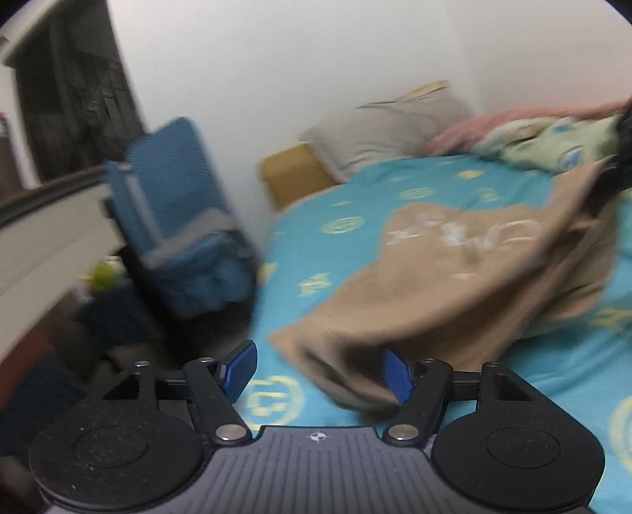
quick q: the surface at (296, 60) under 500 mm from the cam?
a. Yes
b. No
b

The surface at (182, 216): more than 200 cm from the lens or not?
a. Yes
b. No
b

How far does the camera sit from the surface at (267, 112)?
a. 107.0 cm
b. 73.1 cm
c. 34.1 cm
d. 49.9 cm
a

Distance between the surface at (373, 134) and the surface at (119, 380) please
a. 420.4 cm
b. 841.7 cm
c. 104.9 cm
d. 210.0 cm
c

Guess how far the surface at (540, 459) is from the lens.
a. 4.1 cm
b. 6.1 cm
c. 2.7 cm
a

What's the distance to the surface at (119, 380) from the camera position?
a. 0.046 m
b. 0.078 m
b

